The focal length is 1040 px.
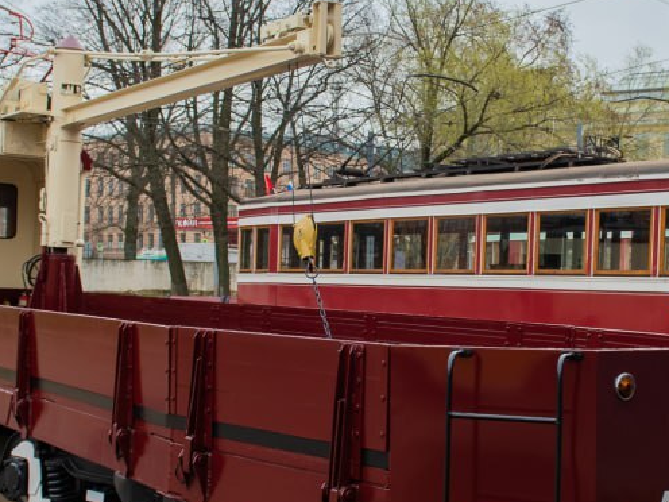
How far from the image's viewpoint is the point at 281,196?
19676mm

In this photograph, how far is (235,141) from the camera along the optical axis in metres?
30.9

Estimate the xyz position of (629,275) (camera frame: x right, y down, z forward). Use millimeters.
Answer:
(3765, 316, 12997)

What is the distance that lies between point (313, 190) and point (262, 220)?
166cm

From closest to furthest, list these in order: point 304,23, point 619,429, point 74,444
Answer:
point 619,429 → point 74,444 → point 304,23

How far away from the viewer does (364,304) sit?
17218mm

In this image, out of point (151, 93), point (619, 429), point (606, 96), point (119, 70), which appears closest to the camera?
point (619, 429)

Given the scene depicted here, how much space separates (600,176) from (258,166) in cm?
1783

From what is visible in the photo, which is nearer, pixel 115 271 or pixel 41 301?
pixel 41 301

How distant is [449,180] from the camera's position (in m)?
15.5

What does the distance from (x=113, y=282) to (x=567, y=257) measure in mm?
33919

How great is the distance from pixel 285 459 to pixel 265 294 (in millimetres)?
15765

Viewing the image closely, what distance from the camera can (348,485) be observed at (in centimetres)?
418

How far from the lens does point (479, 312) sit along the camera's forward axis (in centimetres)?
1504

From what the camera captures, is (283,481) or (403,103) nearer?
(283,481)

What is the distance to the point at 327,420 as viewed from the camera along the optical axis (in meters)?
4.27

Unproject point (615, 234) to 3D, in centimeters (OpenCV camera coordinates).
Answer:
(364, -22, 1316)

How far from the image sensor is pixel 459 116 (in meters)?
32.1

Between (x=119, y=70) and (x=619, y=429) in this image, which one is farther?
(x=119, y=70)

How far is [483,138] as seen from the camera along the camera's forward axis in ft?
109

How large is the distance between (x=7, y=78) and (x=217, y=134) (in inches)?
740

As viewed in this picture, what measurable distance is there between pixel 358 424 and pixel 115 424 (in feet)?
6.14

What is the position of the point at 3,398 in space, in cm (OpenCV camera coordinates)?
(-220, 99, 708)
